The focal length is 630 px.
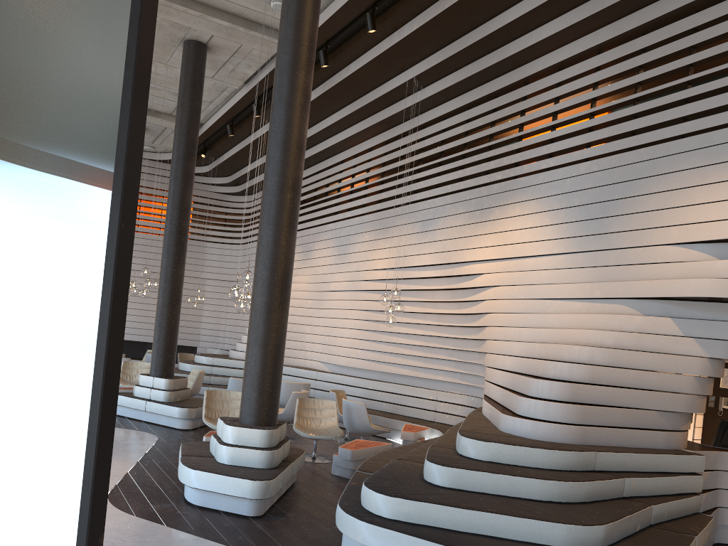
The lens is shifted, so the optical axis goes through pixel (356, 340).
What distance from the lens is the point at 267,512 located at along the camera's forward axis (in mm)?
5639

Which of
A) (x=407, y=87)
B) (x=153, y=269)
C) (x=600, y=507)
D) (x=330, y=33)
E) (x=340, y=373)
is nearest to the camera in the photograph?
(x=600, y=507)

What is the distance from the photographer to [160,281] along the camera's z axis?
9.87m

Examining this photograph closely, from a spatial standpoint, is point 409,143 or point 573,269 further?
point 409,143

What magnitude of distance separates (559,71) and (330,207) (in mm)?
6044

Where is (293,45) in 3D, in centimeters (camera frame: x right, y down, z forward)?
(-60, -281, 595)

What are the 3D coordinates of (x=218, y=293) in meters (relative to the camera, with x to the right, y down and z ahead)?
(-3.97, -1.37, 18.00)

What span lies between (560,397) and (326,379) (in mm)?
6838

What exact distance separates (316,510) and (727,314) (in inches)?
169

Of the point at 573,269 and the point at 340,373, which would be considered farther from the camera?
the point at 340,373

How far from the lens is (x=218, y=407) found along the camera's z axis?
327 inches

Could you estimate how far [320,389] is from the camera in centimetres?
1220

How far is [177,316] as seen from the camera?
9923 mm

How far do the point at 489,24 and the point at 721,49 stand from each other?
2871 mm

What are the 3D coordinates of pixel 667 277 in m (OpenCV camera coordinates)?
(3.06, -0.62, 6.16)

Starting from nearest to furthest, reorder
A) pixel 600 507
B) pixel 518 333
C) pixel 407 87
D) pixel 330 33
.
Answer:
pixel 600 507 → pixel 518 333 → pixel 330 33 → pixel 407 87

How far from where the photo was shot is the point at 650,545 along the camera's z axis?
14.8 feet

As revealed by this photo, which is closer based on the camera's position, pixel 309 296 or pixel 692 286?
pixel 692 286

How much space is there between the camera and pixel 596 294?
6.81 meters

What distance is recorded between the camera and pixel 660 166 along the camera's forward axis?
20.8 ft

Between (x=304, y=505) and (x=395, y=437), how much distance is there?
4589 mm

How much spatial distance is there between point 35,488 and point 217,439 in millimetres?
4801

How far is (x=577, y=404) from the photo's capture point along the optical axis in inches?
222
